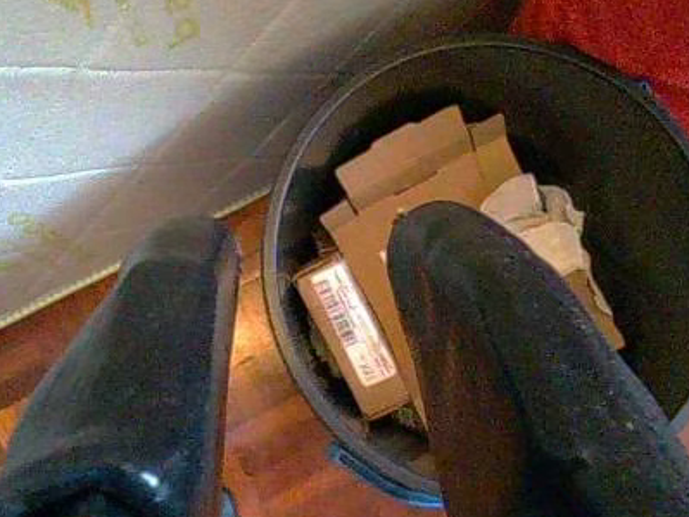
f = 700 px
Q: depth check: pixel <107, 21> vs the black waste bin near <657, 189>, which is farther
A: black waste bin near <657, 189>
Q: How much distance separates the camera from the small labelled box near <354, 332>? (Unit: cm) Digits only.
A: 48.7
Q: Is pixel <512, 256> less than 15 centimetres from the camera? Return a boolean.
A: true
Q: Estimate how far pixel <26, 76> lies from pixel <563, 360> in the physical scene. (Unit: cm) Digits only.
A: 29.7
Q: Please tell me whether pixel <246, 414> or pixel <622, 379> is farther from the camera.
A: pixel <246, 414>
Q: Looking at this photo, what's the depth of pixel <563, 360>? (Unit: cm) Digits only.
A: 6.4
